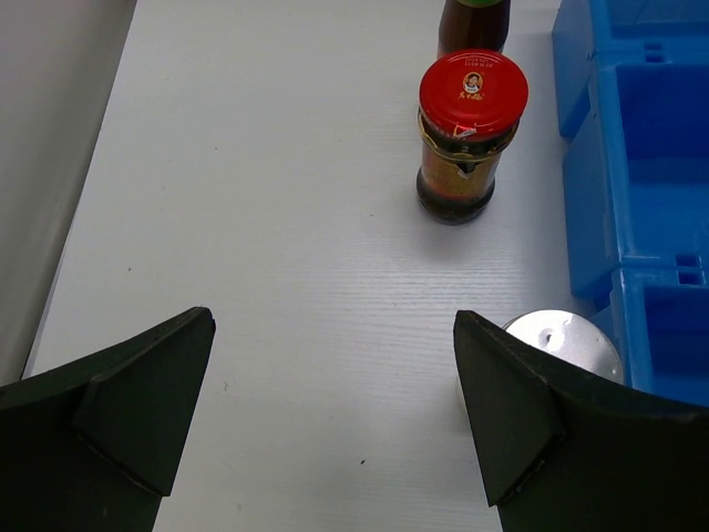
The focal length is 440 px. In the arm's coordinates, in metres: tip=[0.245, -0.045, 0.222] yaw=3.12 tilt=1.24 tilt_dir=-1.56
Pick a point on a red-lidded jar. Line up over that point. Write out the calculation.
Red-lidded jar: pixel (471, 133)
Going straight down, the gripper lands at: (366, 383)
Error right in the image ≈ 0.071 m
Error up in the image ≈ 0.131 m
Image right, in the arm's axes = (cos(yaw), sin(yaw)) = (cos(3.12), sin(3.12)) = (-1.000, 0.022)
Image up, in the arm's axes = (-sin(yaw), cos(yaw)) = (-0.022, -1.000)
Move = error right × image right + error up × image up = 0.071 × (-1.000, 0.022) + 0.131 × (-0.022, -1.000) = (-0.074, -0.129) m
Target = tip + move = (0.245, -0.045) + (-0.074, -0.129) = (0.171, -0.174) m
Length of the move = √((-0.074)² + (-0.129)²) = 0.149 m
Lined up already (within 0.02 m)? 0.149 ≥ 0.02, so no
